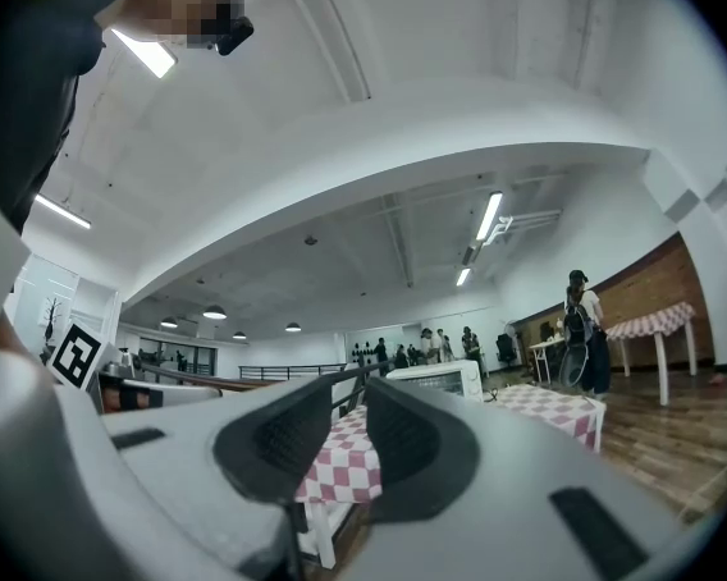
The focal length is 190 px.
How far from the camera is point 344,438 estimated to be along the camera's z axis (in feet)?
2.457

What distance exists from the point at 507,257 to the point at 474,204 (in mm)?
2489

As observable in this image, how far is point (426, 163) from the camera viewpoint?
105.1 centimetres

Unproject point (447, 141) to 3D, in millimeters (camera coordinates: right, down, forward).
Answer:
(561, -971, 1027)

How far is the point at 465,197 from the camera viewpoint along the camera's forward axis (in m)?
3.028

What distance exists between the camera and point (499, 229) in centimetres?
293.4

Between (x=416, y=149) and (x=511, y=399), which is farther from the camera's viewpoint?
(x=416, y=149)

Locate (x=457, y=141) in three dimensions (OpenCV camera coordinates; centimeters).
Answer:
(62.3, -96.0, 100.2)

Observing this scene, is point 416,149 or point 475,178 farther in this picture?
point 475,178

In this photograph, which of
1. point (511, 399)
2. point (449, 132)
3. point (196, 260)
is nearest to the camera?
point (511, 399)

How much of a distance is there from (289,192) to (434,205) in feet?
9.120

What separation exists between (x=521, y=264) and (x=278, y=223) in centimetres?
532.3

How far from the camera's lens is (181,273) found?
1.817 m

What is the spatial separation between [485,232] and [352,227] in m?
2.438

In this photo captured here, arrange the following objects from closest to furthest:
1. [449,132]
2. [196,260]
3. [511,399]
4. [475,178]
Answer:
[511,399], [449,132], [196,260], [475,178]

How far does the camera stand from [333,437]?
2.522 feet

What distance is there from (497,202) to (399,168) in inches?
88.58

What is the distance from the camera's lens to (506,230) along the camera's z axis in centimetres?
286.6

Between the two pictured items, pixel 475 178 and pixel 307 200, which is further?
pixel 475 178

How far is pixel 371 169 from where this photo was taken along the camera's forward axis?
1119 millimetres

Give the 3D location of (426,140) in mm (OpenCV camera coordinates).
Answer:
(441, -1012, 1080)

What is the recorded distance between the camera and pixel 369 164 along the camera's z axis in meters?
1.144

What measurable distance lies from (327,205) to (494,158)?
47.52 inches
